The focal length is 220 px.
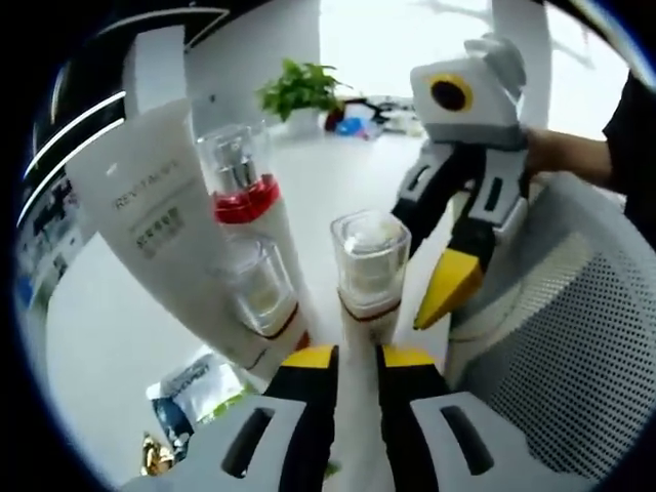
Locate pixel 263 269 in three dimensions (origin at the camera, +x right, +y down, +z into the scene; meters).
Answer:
(-0.033, 0.006, 0.080)

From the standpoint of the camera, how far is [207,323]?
87mm

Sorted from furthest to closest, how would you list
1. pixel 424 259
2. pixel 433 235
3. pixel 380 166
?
pixel 380 166 > pixel 433 235 > pixel 424 259

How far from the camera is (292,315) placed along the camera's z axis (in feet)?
0.33

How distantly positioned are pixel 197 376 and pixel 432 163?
0.26 metres

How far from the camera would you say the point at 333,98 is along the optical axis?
739mm

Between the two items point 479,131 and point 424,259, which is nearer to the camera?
point 479,131

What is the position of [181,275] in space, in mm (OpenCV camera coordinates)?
(-68, 9, 69)

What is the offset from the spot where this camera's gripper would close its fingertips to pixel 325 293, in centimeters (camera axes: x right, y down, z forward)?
(-2.1, -1.0, 8.8)

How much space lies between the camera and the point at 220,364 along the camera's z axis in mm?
149

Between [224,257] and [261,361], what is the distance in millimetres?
83

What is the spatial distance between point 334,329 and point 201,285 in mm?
127

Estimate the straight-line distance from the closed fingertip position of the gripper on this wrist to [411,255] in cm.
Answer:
6.8

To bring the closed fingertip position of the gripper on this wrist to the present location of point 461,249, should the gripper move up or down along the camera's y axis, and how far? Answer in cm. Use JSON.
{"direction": "up", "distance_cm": 5.2}

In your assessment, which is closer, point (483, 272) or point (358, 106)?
point (483, 272)

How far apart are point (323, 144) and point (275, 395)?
753 millimetres

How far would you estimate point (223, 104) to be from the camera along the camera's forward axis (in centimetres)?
193.2

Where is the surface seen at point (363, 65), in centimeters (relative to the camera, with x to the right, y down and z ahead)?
(12.3, -167.2, 141.0)

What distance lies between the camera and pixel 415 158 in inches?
21.11

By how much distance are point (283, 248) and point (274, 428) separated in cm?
9.8

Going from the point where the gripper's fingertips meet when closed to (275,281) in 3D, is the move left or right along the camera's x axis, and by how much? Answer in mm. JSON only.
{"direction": "left", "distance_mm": 28}

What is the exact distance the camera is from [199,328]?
3.37 inches

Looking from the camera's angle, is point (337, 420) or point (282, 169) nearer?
point (337, 420)

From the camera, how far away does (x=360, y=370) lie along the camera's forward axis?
0.15m

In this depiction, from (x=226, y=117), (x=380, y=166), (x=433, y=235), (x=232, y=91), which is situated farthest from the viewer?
(x=226, y=117)

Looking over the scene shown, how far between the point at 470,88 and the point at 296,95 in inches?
31.34

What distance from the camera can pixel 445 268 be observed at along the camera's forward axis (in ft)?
0.34
